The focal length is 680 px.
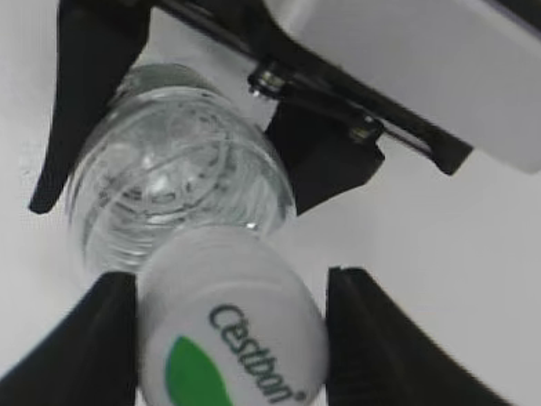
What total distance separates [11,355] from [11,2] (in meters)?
0.144

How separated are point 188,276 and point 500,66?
60mm

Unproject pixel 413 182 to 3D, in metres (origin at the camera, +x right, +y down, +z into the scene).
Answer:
(0.064, -0.009, 0.307)

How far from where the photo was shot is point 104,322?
97 mm

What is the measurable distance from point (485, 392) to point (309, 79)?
0.114 m

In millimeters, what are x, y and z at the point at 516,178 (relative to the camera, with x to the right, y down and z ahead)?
(114, -11, 319)

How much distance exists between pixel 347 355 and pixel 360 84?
0.089 metres

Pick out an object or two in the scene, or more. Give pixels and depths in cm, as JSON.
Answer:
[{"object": "cap", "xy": [229, 356], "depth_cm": 10.3}]

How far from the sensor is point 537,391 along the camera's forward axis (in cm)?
35.8

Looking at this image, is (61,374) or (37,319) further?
(37,319)

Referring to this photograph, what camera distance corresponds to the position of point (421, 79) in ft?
0.367

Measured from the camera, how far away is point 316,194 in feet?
0.661

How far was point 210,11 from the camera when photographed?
163 mm

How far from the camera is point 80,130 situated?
6.59 inches

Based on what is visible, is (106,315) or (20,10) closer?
(106,315)

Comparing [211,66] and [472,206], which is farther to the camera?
[472,206]

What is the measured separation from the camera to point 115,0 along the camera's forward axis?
0.564 feet

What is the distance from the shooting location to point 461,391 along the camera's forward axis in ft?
0.270
